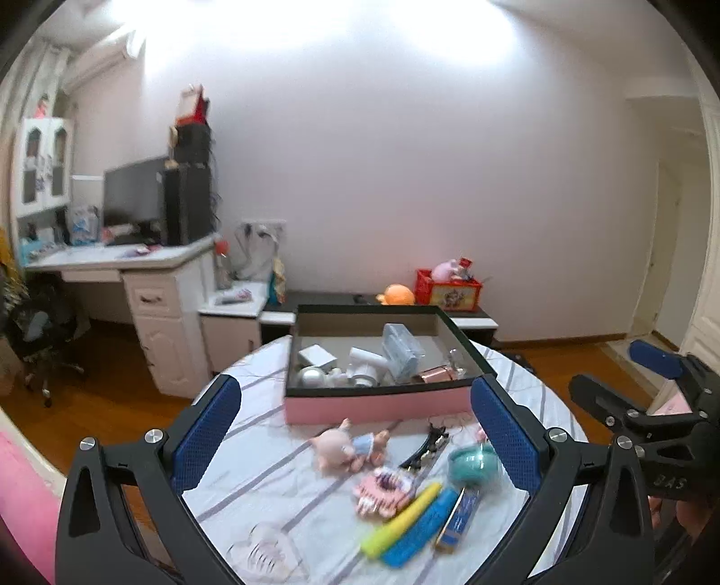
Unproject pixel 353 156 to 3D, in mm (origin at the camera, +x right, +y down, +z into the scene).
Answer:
(6, -717, 1299)

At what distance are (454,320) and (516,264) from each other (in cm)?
70.8

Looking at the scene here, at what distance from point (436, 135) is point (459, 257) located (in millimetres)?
712

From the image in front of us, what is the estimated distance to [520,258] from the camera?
5.144 ft

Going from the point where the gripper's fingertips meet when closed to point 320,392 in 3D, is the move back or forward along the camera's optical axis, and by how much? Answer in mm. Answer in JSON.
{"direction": "forward", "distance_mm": 170}

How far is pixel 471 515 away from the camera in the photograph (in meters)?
0.192

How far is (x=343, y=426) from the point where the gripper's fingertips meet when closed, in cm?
18.2

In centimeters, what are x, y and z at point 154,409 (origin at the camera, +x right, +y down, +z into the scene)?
(-99.3, 56.4, 104.1)

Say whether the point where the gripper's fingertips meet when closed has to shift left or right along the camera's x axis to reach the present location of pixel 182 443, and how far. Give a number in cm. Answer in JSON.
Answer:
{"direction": "left", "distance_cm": 5.0}

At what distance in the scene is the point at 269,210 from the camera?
136.8cm

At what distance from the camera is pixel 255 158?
4.128 feet

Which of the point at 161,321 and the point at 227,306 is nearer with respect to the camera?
the point at 161,321

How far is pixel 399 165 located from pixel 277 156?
0.636 m

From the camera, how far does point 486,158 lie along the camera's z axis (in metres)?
1.329

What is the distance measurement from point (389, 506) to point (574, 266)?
2.227 m

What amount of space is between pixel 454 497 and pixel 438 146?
153.1cm

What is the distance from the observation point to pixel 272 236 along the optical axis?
140.7 cm

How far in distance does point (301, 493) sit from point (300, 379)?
0.149 meters

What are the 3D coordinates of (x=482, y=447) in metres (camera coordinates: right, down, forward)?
(0.136, 0.158, 0.237)

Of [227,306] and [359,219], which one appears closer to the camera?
[227,306]

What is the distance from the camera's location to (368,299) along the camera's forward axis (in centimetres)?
144.7

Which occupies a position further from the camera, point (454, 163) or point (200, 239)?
point (454, 163)

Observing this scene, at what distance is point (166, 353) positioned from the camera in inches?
41.24

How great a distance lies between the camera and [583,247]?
156.5 centimetres

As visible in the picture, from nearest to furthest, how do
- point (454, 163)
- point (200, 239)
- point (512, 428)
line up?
point (512, 428), point (200, 239), point (454, 163)

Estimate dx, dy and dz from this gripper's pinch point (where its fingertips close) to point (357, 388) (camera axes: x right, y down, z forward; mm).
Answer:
(6, 69, 173)

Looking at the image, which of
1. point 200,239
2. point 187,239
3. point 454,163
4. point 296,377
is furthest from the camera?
point 454,163
